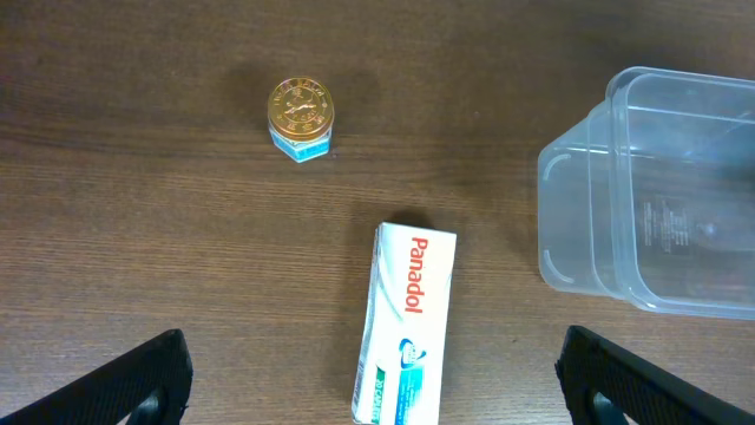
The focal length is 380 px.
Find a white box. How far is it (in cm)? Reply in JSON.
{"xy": [396, 387], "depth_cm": 22.9}
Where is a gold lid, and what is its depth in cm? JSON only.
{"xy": [300, 102], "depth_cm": 23.1}
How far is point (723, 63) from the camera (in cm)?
34.7
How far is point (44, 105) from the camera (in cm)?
26.0
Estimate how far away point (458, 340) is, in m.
0.270
